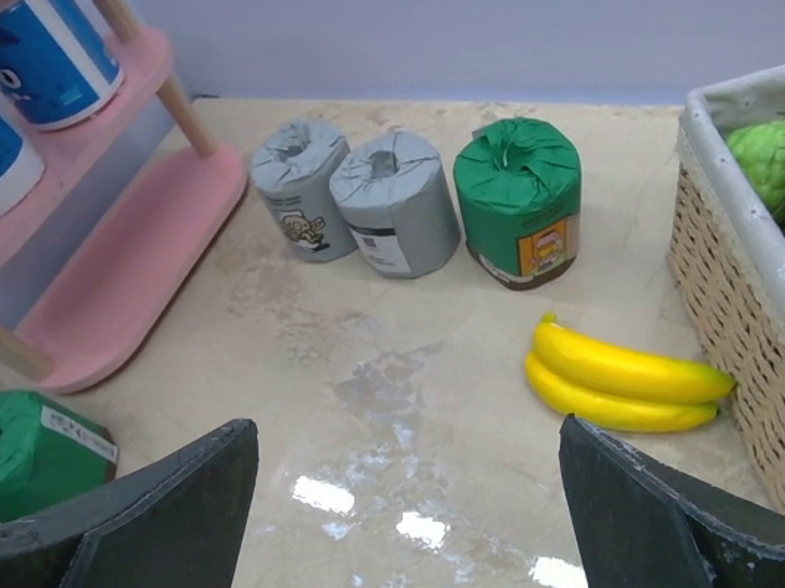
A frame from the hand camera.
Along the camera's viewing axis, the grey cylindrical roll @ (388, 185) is 53.5 centimeters out.
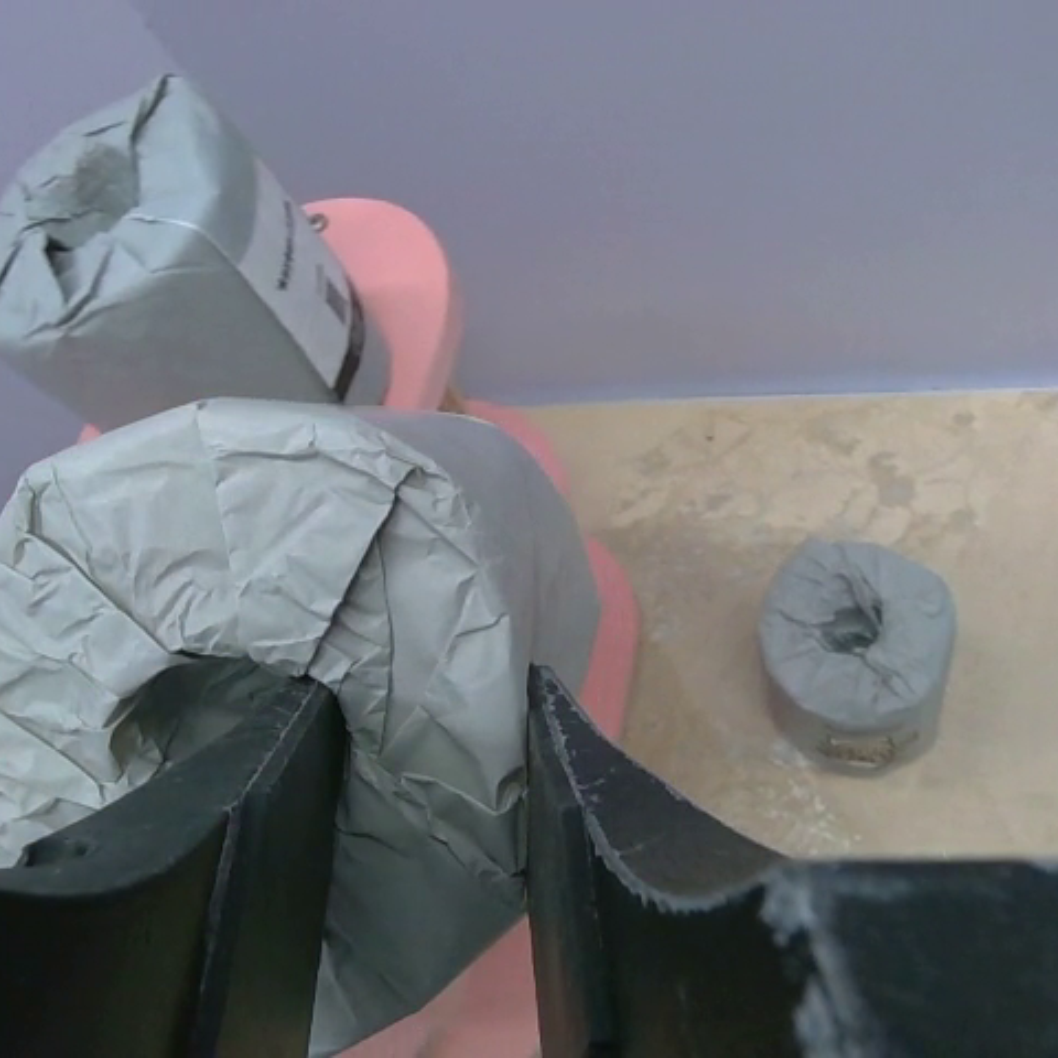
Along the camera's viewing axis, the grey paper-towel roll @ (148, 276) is 23.8 centimeters out.
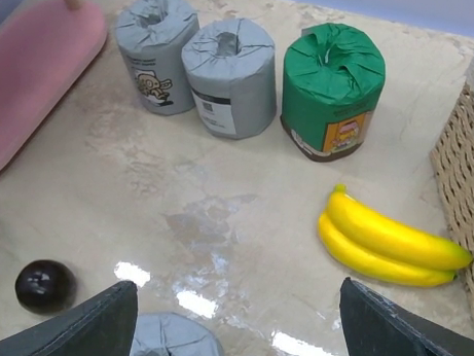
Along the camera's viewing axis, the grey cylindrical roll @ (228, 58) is 46.1 centimeters out.
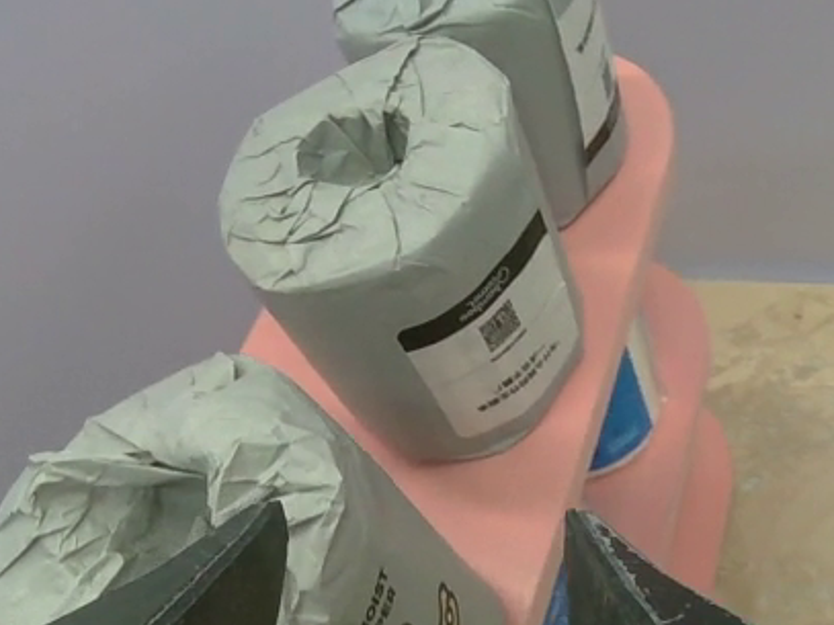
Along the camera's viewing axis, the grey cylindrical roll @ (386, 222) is 22.4 centimeters out.
